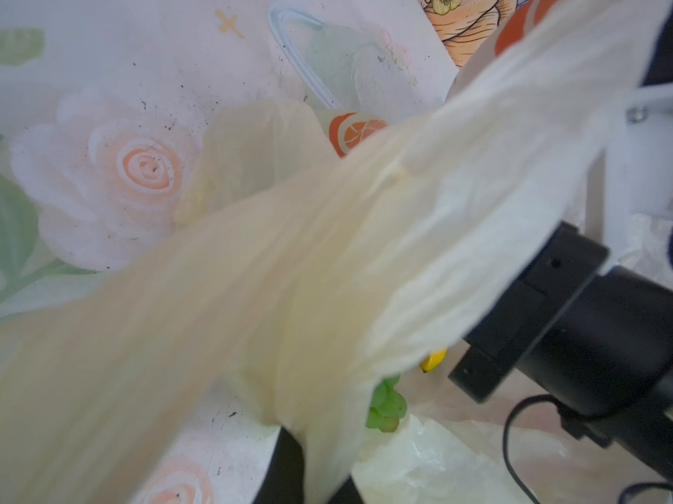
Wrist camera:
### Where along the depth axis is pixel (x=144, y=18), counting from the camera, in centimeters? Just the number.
17.2

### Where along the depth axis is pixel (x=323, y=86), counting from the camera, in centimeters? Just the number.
27.2

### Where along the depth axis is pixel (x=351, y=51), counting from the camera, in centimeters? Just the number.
31.0

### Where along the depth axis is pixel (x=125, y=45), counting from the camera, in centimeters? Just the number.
16.2

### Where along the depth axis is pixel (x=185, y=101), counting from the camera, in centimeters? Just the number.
18.1

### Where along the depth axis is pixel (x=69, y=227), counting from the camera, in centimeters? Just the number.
13.3

